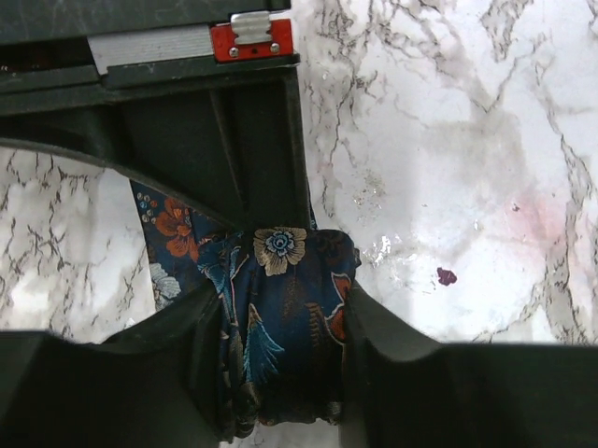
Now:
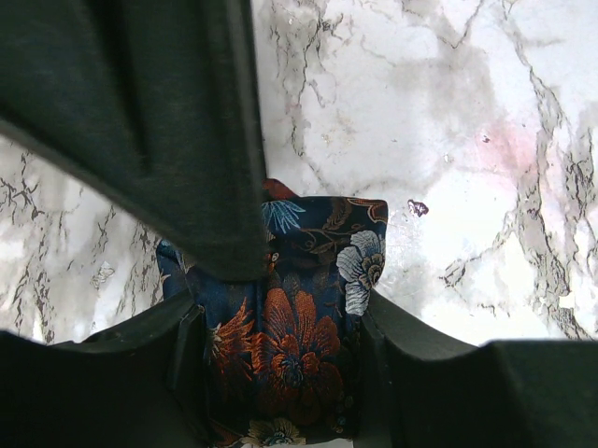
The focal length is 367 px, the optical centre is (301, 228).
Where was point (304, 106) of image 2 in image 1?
[335, 166]
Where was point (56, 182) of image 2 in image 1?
[84, 232]
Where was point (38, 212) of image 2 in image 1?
[64, 263]
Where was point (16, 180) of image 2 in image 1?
[43, 229]
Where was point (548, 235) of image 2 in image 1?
[575, 310]
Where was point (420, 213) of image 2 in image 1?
[448, 281]
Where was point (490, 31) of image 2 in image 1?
[522, 96]
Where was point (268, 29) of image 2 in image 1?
[302, 84]
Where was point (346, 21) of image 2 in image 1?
[380, 78]
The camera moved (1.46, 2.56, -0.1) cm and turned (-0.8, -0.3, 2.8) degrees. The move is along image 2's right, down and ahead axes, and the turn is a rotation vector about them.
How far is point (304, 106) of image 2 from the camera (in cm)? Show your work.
Match in image 1: (335, 166)
Lens distortion: small
With the camera's turn undone = (335, 166) rotated by (0.8, 0.3, -2.8) degrees = (334, 159)
Disparity in y = 159 - 106 = 53 px
Pixels from centre = 159 - 228 = -69 px
Depth = (focal length · move down - pixels from centre · move ahead) / disparity = (367 · 2.56 - (-69) · (-0.1)) / 53 = (939.52 - 6.9) / 53 = 932.62 / 53 = 17.6 cm
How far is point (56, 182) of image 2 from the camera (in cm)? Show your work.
Match in image 1: (84, 232)
Lens distortion: small
With the camera's turn undone = (84, 232) rotated by (0.8, 0.3, -2.8) degrees = (87, 237)
Disparity in y = 237 - 182 = 55 px
Pixels from centre = 237 - 228 = 9 px
Depth = (focal length · move down - pixels from centre · move ahead) / disparity = (367 · 2.56 - 9 · (-0.1)) / 55 = (939.52 - (-0.9)) / 55 = 940.42 / 55 = 17.1 cm
